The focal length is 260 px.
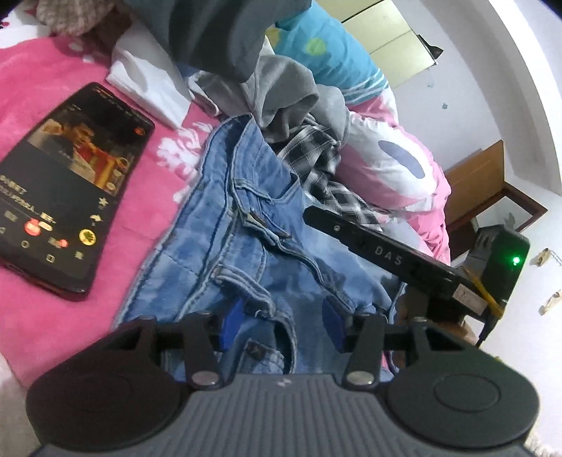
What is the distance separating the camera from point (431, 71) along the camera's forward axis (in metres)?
1.936

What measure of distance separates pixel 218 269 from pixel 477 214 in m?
3.380

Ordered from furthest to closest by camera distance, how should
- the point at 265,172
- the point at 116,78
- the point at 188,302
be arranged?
the point at 265,172
the point at 116,78
the point at 188,302

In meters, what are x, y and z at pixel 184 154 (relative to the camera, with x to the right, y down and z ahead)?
(-0.086, -0.076, 0.211)

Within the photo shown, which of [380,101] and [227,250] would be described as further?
[380,101]

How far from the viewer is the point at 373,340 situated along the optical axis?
3.09 inches

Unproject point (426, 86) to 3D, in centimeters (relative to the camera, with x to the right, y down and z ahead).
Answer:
(146.2, -156.3, 203.6)

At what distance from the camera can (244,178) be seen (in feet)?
0.878

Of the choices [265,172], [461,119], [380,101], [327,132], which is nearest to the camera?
[265,172]

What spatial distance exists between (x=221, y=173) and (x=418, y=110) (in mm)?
2733

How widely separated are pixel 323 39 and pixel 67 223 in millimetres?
630

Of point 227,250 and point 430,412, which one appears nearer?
point 430,412

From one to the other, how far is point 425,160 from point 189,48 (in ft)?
2.504

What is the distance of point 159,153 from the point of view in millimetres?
184

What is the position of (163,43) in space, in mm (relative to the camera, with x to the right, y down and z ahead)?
(-120, -199, 190)

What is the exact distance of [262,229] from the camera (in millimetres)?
214

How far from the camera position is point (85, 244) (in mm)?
99

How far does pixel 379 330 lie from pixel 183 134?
0.228m

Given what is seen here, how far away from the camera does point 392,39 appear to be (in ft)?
5.150

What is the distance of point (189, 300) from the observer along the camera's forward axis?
0.139 metres

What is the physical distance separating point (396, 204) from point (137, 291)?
68.4 centimetres

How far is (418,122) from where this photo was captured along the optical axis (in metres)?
2.247

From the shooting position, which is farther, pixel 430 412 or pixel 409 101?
pixel 409 101
